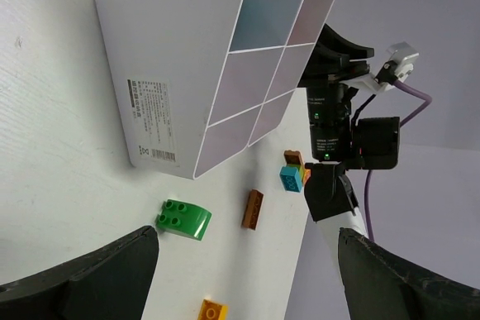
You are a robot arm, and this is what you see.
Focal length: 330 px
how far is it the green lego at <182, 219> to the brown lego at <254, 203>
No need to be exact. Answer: 209 millimeters.
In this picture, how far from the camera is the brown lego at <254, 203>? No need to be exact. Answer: 530 millimeters.
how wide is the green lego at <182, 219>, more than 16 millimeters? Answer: Yes.
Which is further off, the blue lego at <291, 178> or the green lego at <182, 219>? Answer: The blue lego.
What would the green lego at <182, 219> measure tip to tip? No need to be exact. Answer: 51 millimeters.
